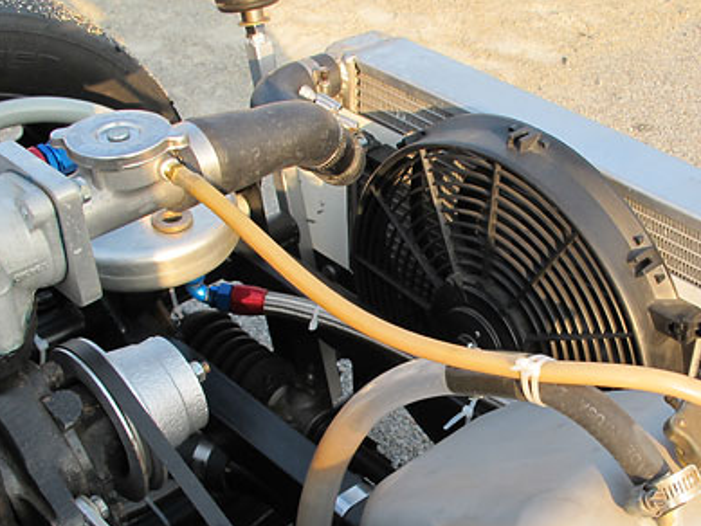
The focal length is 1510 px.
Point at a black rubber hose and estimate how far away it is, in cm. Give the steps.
Position in the image: (582, 415)
Opposite edges: (446, 370), (665, 462)
Size in the image = √((665 − 446)² + (462 − 370)²) = 238 px
Real size ≈ 13.3 cm
Distance = focal length × real size ÷ size in the image = 1510 × 13.3 ÷ 238 = 84.4 cm
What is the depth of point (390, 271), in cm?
121.0
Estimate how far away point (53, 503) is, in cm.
91.5
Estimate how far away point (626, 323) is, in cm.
103.3
